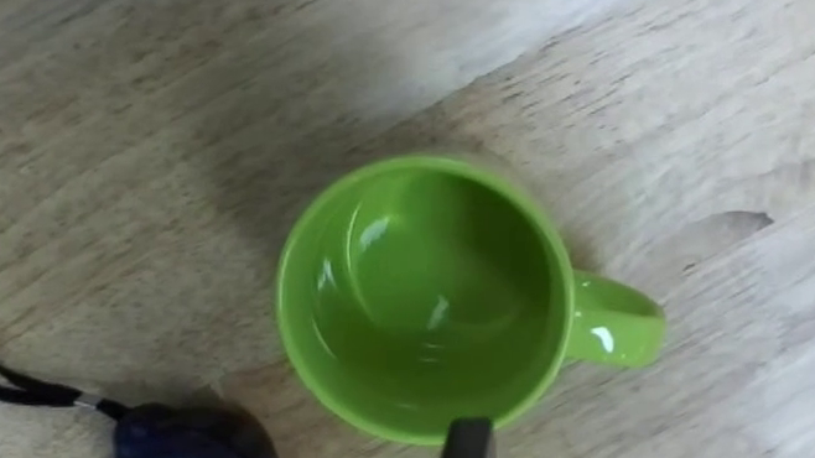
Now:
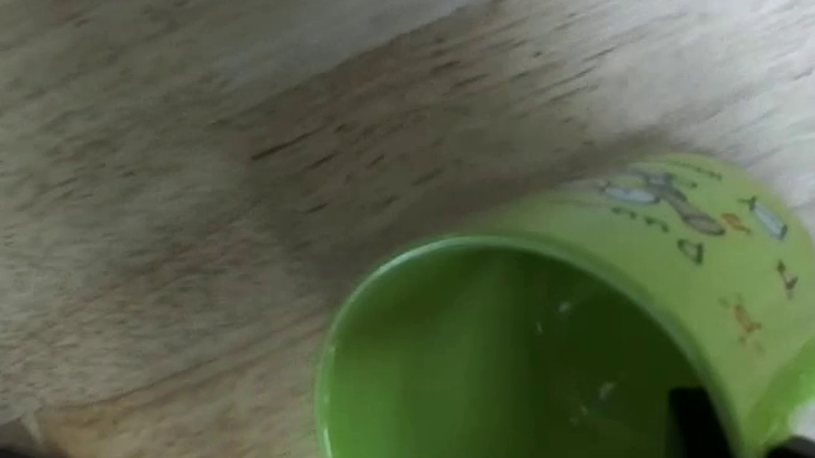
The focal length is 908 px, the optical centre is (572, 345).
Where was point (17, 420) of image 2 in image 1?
[207, 386]
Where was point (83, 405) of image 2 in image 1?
[256, 370]
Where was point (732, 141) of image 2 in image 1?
[717, 131]
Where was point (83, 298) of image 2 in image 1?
[254, 289]
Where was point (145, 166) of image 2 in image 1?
[298, 187]
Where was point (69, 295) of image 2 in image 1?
[244, 287]
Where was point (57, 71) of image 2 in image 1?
[230, 123]
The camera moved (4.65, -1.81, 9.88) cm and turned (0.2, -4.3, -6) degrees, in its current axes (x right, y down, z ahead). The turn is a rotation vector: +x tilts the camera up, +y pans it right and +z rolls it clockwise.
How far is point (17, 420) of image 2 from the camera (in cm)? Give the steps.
In image 1: (207, 386)
Lens distortion: small
With the camera's turn undone = (207, 386) rotated by (-0.2, 4.3, 6) degrees = (281, 354)
Disparity in x = 281 − 17 = 264 px
Pixels from centre = 281 − 572 = -291 px
Depth = (focal length × move right − pixels from centre × move ahead) / disparity = (908 × 4.65 − (-291) × 9.88) / 264 = (4222.2 − (-2875.08)) / 264 = 7097.28 / 264 = 26.9 cm
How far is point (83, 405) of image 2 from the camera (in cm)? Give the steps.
In image 1: (256, 370)
Lens distortion: small
With the camera's turn undone = (256, 370) rotated by (-0.2, 4.3, 6) degrees = (329, 344)
Disparity in x = 329 − 83 = 246 px
Pixels from centre = 329 − 572 = -243 px
Depth = (focal length × move right − pixels from centre × move ahead) / disparity = (908 × 4.65 − (-243) × 9.88) / 246 = (4222.2 − (-2400.84)) / 246 = 6623.04 / 246 = 26.9 cm
